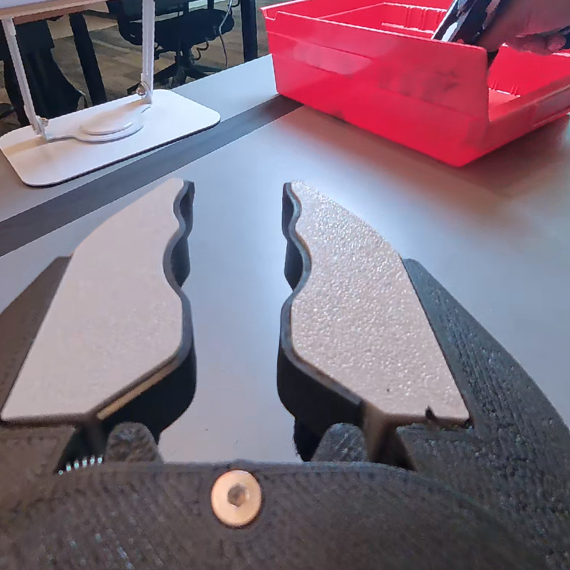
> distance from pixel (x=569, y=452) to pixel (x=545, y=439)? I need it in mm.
3 mm.
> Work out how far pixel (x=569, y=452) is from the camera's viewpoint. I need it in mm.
69 mm.
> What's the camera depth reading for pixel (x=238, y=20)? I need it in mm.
3521 mm.
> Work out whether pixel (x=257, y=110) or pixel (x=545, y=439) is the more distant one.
Pixel (x=257, y=110).
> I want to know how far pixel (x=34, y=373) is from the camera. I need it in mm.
67 mm.
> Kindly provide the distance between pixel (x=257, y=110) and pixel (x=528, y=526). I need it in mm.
481 mm.
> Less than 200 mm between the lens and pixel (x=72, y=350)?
Yes.
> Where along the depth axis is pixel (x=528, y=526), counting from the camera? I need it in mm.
61 mm.
